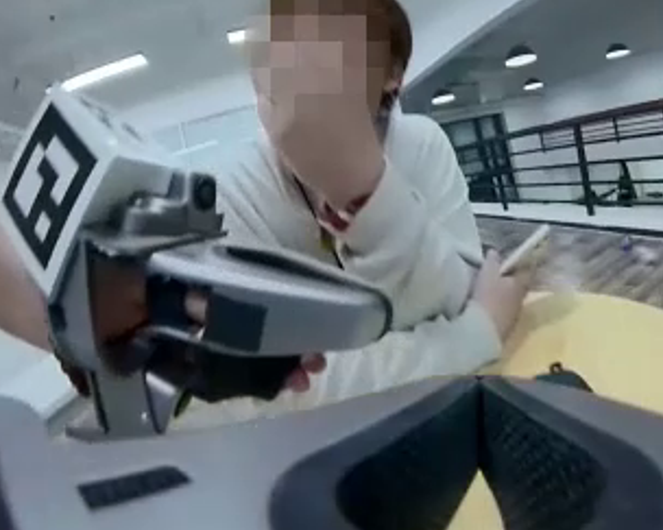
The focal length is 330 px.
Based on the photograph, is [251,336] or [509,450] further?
[251,336]

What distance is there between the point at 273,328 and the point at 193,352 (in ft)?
0.187

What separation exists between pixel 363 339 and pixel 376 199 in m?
0.193

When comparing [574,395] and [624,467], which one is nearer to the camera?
[624,467]

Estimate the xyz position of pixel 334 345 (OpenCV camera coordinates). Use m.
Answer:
(0.001, 0.033, 0.143)

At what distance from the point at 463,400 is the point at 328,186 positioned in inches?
10.11

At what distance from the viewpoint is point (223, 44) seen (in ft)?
13.937

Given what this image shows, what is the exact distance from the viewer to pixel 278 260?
0.604 feet

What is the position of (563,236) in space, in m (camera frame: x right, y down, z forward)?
(1.880, -0.191, 2.250)

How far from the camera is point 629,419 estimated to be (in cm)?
5.4

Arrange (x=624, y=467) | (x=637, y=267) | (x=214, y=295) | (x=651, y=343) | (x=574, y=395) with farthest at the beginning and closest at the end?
(x=637, y=267)
(x=651, y=343)
(x=214, y=295)
(x=574, y=395)
(x=624, y=467)

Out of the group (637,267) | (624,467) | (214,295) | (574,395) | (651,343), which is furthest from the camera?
(637,267)

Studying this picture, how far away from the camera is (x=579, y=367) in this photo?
29.5 cm

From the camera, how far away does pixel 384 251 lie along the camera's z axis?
0.337 m

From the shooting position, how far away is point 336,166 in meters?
0.309

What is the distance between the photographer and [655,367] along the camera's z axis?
0.227 meters

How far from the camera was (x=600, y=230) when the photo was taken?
6.533ft

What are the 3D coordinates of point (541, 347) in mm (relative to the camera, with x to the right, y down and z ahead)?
(252, 115, 355)

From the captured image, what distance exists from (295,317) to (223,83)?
17.057ft

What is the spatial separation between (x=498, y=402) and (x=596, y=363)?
1.020ft

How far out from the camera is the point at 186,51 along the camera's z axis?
4.153m

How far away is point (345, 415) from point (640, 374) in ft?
1.127

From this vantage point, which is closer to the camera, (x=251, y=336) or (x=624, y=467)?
(x=624, y=467)
